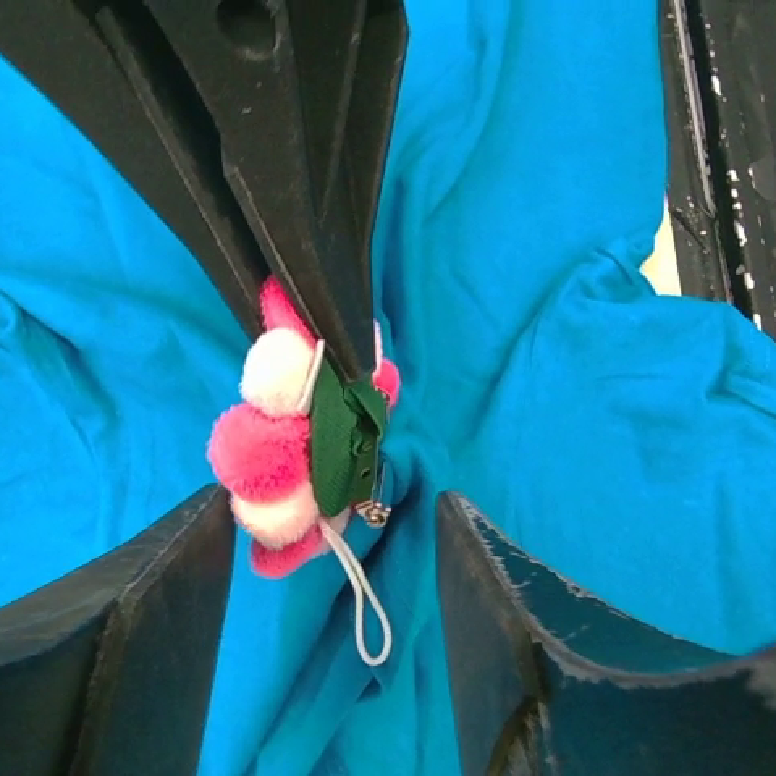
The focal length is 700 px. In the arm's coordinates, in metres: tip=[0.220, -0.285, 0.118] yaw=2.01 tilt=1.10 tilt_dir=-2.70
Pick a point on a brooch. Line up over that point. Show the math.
Brooch: pixel (278, 458)
Spot straight below the gripper: (335, 506)
Error right in the picture ≈ -0.009 m
Error up in the picture ≈ 0.006 m
Picture right, in the arm's axes = (cos(yaw), sin(yaw)) = (cos(2.01), sin(2.01)) = (-0.425, 0.905)
Picture up, in the arm's axes = (-sin(yaw), cos(yaw)) = (-0.905, -0.425)
Move = error right × picture right + error up × picture up = -0.009 × (-0.425, 0.905) + 0.006 × (-0.905, -0.425) = (-0.002, -0.011) m
Goal = tip + move = (0.220, -0.285) + (-0.002, -0.011) = (0.218, -0.296) m
Distance to move = √((-0.002)² + (-0.011)²) = 0.011 m
Lined up to begin with (within 0.02 m)? 0.011 < 0.02, so yes
